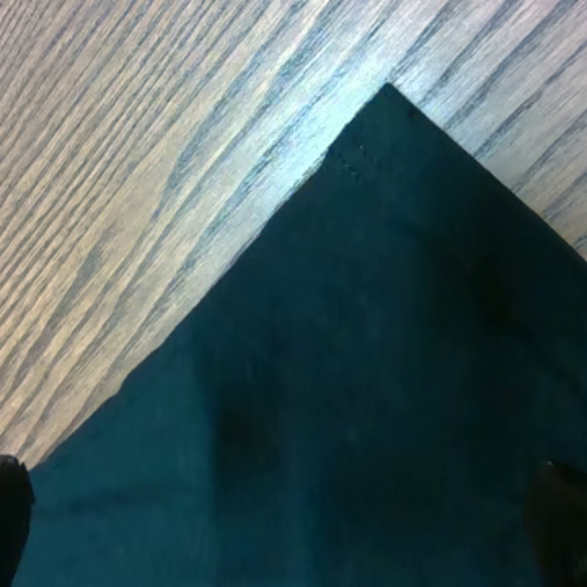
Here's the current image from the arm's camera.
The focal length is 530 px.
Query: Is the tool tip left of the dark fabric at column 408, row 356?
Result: yes
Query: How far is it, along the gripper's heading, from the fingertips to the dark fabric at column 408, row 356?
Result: 48 millimeters
